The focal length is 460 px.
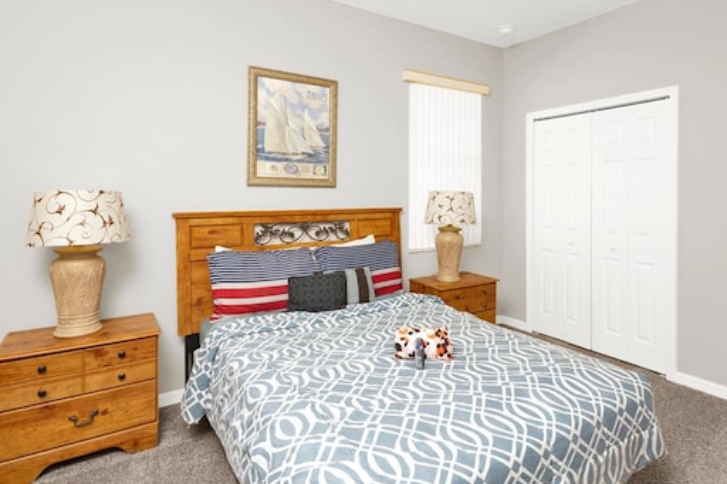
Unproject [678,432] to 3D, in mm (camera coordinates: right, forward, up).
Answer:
(1741, 2474, -1050)

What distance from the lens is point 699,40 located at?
9.43 ft

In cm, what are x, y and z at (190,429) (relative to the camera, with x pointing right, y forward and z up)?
(-95, 269, -103)

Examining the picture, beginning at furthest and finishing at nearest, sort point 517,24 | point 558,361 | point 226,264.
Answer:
point 517,24 → point 226,264 → point 558,361

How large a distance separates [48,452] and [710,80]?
428cm

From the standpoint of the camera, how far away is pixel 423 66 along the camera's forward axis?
3.82 m

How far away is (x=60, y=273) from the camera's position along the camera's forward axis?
2383 mm

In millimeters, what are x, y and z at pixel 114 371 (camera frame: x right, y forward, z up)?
(-1214, 2397, -629)

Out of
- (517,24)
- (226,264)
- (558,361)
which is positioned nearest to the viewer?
(558,361)

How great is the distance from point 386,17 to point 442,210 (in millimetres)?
1609

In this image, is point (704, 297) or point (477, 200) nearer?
point (704, 297)

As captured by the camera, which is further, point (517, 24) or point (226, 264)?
point (517, 24)

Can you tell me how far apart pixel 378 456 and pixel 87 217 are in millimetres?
1815

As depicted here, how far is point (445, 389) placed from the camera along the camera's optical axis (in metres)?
1.74

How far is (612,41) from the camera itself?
11.1ft

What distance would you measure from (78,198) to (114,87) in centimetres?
81

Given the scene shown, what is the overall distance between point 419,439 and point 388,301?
1527mm

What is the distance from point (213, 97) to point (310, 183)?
854 mm

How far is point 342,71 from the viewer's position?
345 cm

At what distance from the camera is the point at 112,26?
2702mm

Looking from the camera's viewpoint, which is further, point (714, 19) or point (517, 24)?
point (517, 24)

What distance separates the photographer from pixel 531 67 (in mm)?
4047

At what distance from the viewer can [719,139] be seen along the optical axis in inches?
111
